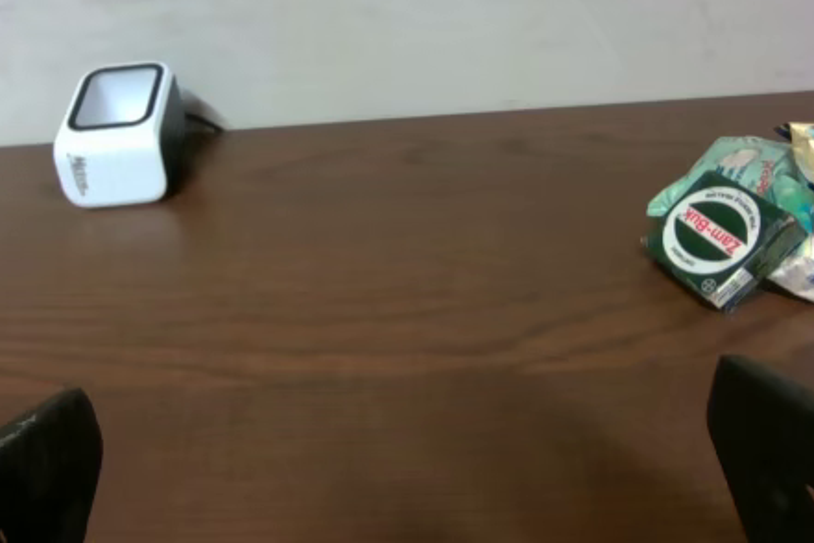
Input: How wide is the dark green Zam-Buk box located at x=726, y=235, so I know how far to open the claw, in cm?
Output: 6.3
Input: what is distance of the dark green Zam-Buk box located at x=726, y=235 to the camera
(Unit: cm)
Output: 33.7
